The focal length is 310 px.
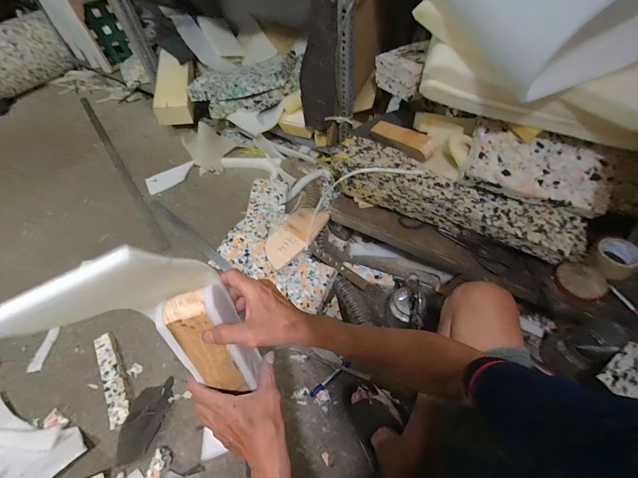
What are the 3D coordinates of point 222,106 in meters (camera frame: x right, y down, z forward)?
(-0.429, -0.588, 1.356)

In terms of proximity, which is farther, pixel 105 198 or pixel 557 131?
pixel 105 198

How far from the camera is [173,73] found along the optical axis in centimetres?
147.0

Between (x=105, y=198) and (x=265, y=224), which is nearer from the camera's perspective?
(x=265, y=224)

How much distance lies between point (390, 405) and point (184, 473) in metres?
0.518

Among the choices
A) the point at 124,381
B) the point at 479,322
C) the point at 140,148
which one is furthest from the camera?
the point at 140,148

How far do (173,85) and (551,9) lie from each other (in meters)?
1.426

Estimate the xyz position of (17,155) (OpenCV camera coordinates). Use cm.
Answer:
(-159.4, -44.0, 161.5)

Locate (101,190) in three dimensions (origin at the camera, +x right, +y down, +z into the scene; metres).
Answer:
(-0.997, -0.223, 1.399)

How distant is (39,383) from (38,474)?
287 millimetres

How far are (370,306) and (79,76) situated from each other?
2.614 m

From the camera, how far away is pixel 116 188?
4.575 ft

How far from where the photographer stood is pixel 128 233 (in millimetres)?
1184

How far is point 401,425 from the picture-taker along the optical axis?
700mm

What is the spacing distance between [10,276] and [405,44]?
1.497 metres

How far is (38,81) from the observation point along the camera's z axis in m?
2.067

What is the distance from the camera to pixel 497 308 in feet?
1.786

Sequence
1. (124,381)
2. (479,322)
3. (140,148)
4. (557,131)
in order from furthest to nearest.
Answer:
(140,148), (124,381), (557,131), (479,322)

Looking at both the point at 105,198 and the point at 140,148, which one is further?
the point at 140,148

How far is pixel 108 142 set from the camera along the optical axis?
1.631m

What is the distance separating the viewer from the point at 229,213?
1239mm

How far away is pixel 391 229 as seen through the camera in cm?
94.4

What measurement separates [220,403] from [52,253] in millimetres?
1111
